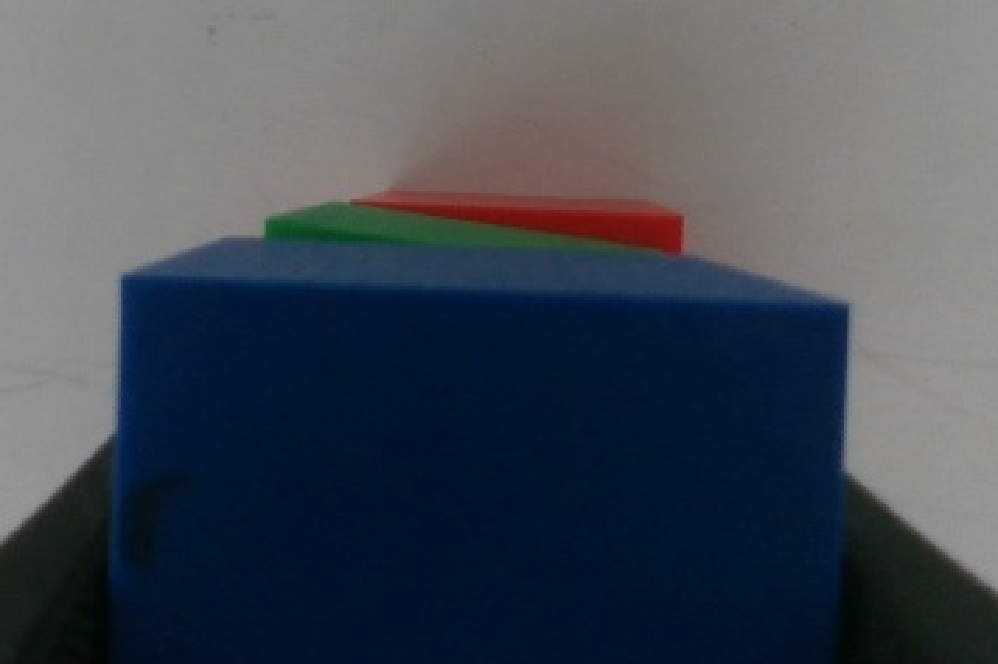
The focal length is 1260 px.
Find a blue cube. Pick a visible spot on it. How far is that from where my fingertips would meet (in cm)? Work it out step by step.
Where the fingertips would meet: pixel (440, 538), depth ~ 11.9 cm
Blue cube: pixel (483, 458), depth ~ 9.5 cm
Ahead = object depth - fingertip depth = 9.5 - 11.9 = -2.4 cm
Right of the fingertips ~ 0.2 cm
Down from the fingertips ~ -1.2 cm
Total distance = sqrt(ahead**2 + right**2 + down**2) = sqrt((-2.4)**2 + 0.2**2 + (-1.2)**2) = 2.7 cm
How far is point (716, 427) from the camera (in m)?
0.097
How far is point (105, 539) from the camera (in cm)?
9.5
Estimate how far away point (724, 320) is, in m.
0.098
